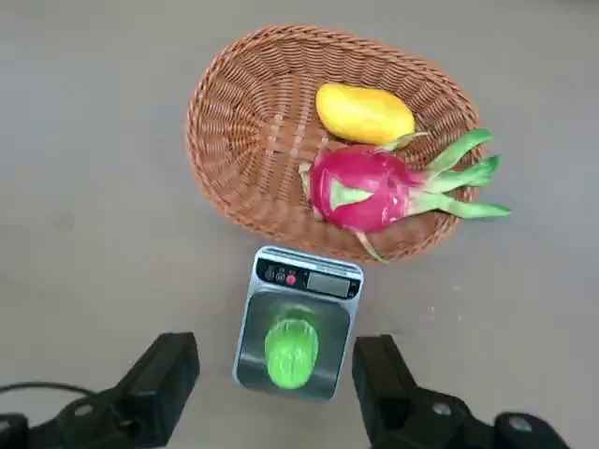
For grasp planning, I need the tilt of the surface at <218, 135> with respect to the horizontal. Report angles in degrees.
65 degrees

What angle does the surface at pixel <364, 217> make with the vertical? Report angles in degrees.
50 degrees

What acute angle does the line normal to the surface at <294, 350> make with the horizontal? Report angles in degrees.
44 degrees

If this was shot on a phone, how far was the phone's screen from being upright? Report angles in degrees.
83 degrees

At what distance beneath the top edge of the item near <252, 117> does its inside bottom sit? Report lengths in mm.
58 millimeters

